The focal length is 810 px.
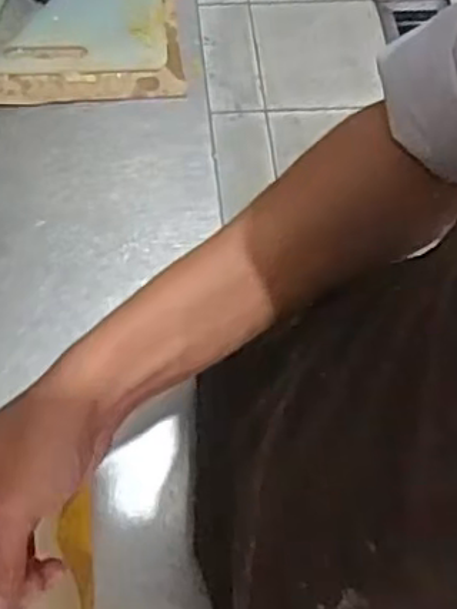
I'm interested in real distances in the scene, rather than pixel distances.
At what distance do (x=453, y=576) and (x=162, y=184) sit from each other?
18.04 inches

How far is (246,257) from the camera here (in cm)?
43.1

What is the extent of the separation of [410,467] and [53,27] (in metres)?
0.568

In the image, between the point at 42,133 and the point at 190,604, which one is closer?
the point at 190,604

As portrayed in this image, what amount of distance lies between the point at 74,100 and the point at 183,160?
0.116 metres

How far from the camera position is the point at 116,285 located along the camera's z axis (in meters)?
0.656

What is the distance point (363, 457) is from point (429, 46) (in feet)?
0.723

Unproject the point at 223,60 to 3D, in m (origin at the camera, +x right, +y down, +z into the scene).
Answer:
(-0.007, -0.535, 1.733)

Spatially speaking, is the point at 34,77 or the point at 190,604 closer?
the point at 190,604

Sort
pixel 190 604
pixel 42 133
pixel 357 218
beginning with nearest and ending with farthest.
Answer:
pixel 357 218 < pixel 190 604 < pixel 42 133

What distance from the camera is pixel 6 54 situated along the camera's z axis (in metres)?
0.714

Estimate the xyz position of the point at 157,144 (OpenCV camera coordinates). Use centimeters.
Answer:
(-6.2, -14.3, 71.1)

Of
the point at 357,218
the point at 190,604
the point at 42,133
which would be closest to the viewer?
the point at 357,218

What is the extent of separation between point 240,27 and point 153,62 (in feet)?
3.686

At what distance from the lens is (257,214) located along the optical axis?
43.9cm

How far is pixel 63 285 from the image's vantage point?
649mm

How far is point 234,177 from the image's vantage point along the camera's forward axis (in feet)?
5.361

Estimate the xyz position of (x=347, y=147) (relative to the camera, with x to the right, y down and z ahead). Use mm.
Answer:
(65, -88, 452)

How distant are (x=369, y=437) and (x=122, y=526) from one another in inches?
12.43

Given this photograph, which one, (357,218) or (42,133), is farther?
(42,133)

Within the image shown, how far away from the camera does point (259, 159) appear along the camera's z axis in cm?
167.8

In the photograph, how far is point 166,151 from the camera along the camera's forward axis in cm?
71.1

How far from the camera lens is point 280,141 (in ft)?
5.511
